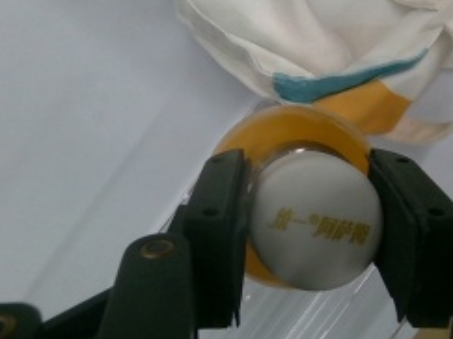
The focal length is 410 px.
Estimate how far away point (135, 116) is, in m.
0.309
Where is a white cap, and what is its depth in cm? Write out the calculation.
Pixel: (315, 222)
Edges: (315, 151), (315, 289)
Span in the image = 289 − 151 = 138 px
Physical span ≈ 3.1 cm
Distance = focal length × physical span / span in the image = 410 × 3.1 / 138 = 9.2 cm
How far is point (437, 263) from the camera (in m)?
0.075
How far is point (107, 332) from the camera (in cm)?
5.2
